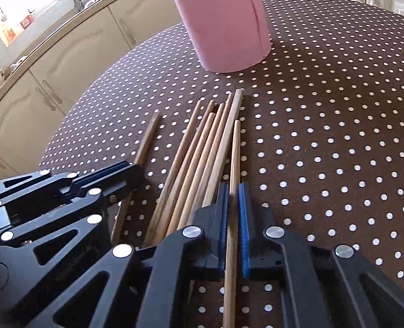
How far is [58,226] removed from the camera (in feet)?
0.316

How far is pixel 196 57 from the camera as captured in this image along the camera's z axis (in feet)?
0.815

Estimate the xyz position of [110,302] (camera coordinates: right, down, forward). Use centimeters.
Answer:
(-2.7, 4.0, 5.1)

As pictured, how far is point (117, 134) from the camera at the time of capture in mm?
217

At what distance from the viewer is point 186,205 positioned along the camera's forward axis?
0.140 m

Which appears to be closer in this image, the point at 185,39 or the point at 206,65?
the point at 206,65

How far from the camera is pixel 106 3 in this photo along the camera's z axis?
69.3 cm

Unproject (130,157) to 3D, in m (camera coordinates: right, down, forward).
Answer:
(-0.064, -0.004, 0.192)

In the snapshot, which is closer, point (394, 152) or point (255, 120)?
point (394, 152)

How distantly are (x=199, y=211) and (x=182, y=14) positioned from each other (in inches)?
6.92

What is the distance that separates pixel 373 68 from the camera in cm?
14.4

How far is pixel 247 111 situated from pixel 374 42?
169 millimetres

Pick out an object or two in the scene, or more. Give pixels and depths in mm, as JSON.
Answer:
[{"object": "pink cylindrical holder", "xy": [221, 16], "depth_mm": 158}]

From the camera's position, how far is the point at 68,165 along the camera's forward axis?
225mm

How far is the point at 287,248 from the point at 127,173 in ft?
0.397

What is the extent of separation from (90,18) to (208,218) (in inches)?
38.67

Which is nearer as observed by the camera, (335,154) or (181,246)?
(181,246)

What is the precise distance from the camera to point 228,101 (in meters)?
0.180
